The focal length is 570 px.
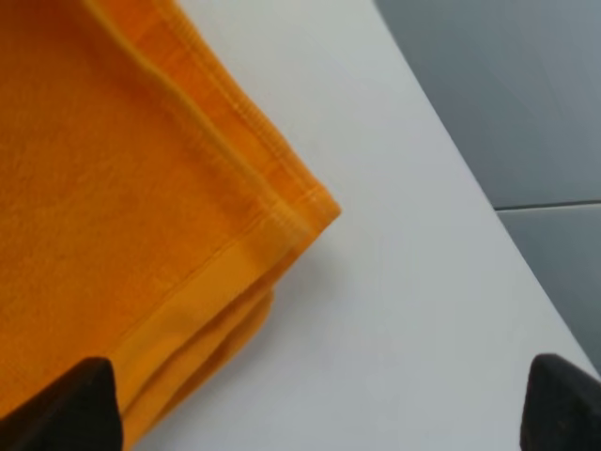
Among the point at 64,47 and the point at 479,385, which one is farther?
the point at 479,385

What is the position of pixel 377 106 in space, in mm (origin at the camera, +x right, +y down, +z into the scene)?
(43, -69, 329)

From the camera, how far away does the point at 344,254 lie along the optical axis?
32.0cm

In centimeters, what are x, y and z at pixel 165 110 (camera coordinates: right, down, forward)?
(-5.1, -4.3, 21.2)

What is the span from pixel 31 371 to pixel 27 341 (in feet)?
0.03

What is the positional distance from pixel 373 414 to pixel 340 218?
0.11 m

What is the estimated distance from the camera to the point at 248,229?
0.22 metres

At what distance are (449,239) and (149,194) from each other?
21.6cm

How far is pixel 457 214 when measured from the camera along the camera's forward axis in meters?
0.37

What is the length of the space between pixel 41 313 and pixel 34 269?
0.01 metres

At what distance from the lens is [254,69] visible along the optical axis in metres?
0.29

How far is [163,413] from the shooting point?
22.0 cm

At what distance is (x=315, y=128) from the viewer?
0.31 meters

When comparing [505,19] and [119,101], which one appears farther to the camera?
[505,19]

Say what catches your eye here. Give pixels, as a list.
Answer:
- woven band (189, 216)

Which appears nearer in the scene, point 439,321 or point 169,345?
point 169,345

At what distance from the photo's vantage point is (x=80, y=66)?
0.20 metres

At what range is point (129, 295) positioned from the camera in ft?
0.68
